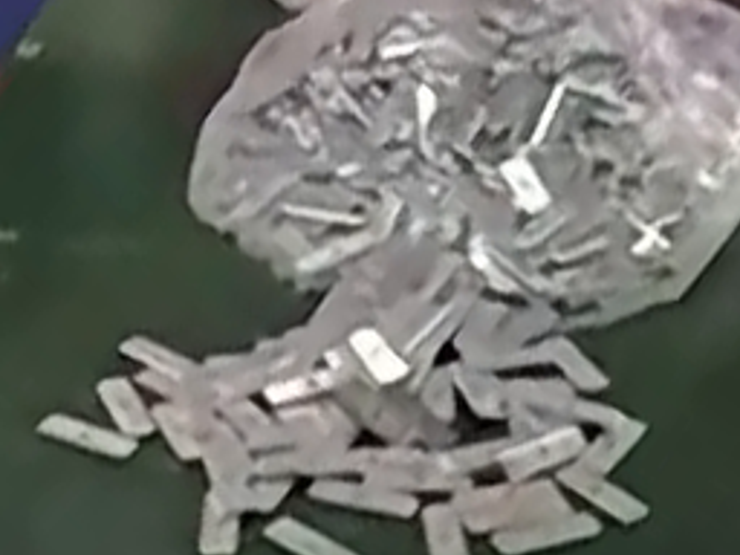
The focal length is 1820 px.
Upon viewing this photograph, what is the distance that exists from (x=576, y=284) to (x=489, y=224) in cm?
3.2

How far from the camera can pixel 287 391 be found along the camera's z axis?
1.460 ft

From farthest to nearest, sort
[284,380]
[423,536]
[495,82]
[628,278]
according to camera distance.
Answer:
[495,82], [628,278], [284,380], [423,536]

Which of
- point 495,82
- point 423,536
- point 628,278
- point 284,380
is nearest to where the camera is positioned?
point 423,536

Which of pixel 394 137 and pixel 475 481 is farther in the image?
pixel 394 137

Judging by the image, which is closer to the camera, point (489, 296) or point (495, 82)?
point (489, 296)

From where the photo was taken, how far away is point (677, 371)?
1.513 feet

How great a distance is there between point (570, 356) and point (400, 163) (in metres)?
0.10

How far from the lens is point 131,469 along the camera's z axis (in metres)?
0.43

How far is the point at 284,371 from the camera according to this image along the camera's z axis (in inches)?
17.96

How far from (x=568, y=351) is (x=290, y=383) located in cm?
7.3

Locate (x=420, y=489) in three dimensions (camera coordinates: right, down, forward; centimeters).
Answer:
(1.2, 4.9, 41.8)

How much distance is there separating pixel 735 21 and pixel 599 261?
0.12 m

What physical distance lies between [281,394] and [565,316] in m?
0.09

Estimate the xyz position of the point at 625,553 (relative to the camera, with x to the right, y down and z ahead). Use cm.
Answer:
(5.7, 6.2, 40.5)

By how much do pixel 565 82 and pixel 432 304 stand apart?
0.333 feet

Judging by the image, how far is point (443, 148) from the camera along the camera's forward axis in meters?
0.53

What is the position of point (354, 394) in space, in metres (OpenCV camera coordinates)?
(-0.004, 0.029, 0.447)

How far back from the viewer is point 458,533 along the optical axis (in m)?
0.40

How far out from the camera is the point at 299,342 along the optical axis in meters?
0.47

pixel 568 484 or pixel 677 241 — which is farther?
pixel 677 241

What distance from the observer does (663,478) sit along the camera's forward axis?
1.395 feet

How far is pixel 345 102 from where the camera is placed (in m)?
0.56
